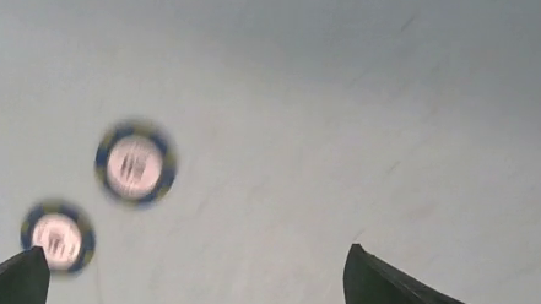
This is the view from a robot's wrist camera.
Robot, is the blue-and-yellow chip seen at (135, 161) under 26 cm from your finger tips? yes
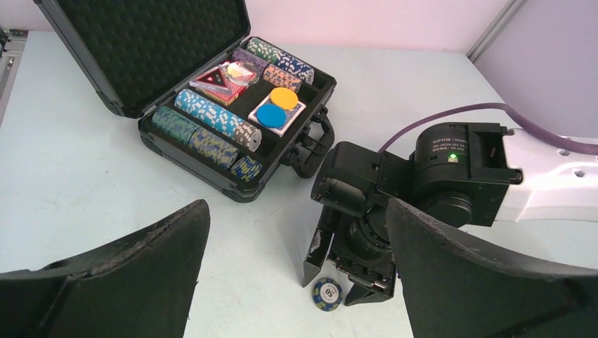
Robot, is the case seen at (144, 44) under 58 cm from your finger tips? yes
